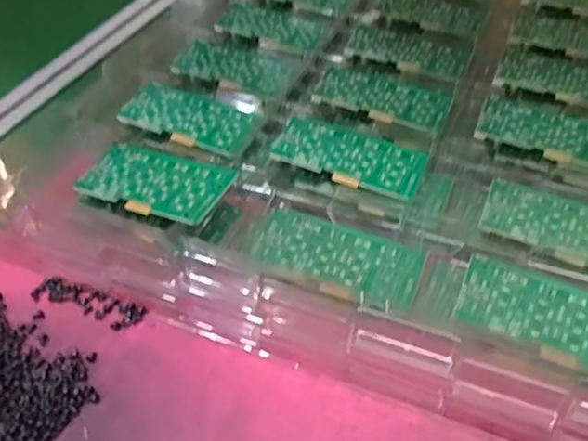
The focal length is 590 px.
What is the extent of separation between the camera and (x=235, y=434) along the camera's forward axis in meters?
0.294

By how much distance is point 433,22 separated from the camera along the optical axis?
0.498 m

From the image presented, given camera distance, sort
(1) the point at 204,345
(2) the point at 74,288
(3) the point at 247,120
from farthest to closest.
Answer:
(3) the point at 247,120
(2) the point at 74,288
(1) the point at 204,345

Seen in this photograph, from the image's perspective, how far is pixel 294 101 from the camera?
1.418ft

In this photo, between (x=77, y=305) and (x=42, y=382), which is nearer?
(x=42, y=382)

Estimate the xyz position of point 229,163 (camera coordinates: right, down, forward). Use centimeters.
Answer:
(-4.0, -3.5, 37.0)

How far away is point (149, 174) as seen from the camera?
1.189 ft

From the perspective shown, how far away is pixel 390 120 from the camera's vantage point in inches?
15.96

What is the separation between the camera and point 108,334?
33.5 cm

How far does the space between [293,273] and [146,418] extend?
107 mm

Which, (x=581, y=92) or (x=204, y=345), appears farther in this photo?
(x=581, y=92)

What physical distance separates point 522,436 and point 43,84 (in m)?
0.485

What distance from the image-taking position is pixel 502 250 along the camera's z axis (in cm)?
35.1

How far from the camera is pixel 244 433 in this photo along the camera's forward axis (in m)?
0.295

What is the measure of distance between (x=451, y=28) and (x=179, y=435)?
1.259 ft

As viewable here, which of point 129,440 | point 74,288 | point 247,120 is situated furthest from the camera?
point 247,120

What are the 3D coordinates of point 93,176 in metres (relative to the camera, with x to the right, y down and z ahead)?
(-0.123, -0.027, 0.363)

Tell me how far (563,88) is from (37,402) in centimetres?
39.5

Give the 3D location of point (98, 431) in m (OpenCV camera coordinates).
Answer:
(-0.098, 0.105, 0.295)

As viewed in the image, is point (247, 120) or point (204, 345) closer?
point (204, 345)

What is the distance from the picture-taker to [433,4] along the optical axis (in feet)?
1.709

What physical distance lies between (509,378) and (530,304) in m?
0.041

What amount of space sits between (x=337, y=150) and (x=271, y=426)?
17.4 centimetres
